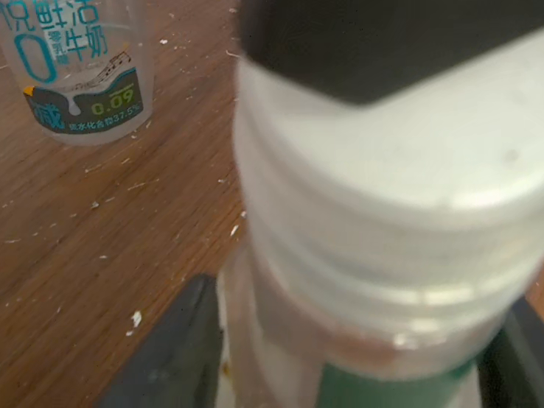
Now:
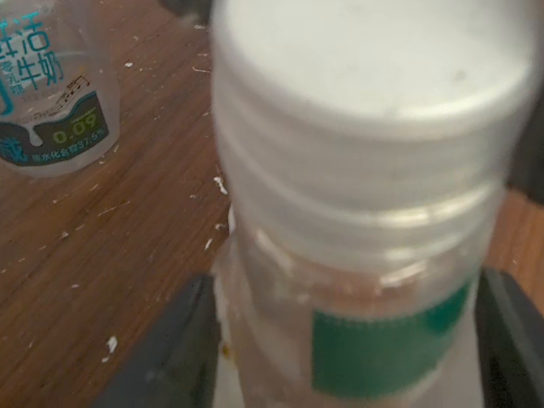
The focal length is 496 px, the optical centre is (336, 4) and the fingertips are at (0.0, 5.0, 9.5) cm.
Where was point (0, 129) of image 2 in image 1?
[41, 95]
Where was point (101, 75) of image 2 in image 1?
[139, 50]
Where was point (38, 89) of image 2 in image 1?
[82, 60]
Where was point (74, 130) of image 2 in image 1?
[112, 104]
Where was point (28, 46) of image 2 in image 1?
[77, 18]
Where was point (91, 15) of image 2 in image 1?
out of view
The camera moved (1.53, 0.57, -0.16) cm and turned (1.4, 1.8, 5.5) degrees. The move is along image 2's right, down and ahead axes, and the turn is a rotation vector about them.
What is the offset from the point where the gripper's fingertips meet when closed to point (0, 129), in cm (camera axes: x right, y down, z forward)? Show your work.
Same point in image 1: (41, 95)
Lens distortion: small
With the camera's turn undone = (41, 95) rotated by (-1.4, -1.8, -5.5) degrees = (29, 139)
Parallax in x = 29 - 0 = 29 px
Pixels from centre = 29 - 336 = -307 px
Depth = (focal length * move right - pixels from centre * move ahead) / parallax = (496 * 1.53 - (-307) * (-0.16)) / 29 = (758.88 - 49.12) / 29 = 709.76 / 29 = 24.5 cm
Right of the camera ≈ -16.6 cm
Down from the camera ≈ 5.7 cm
From the fingertips = (right, down, depth) - fingertips = (-16.6, 5.7, 24.5) - (0.0, 5.0, 9.5) = (-16.6, 0.7, 15.0) cm
Would closing now pinch that exact spot? no
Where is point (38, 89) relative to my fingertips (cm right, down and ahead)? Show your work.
Same point in image 1: (82, 60)
Lens distortion: small
With the camera's turn undone = (82, 60) rotated by (-1.4, -1.8, -5.5) degrees = (68, 99)
Parallax in x = 68 - 38 = 30 px
Pixels from centre = 68 - 336 = -268 px
Depth = (focal length * move right - pixels from centre * move ahead) / parallax = (496 * 1.53 - (-268) * (-0.16)) / 30 = (758.88 - 42.88) / 30 = 716 / 30 = 23.9 cm
Right of the camera ≈ -14.3 cm
Down from the camera ≈ 3.8 cm
From the fingertips = (right, down, depth) - fingertips = (-14.3, 3.8, 23.9) - (0.0, 5.0, 9.5) = (-14.3, -1.2, 14.4) cm
Would closing now pinch that exact spot? no
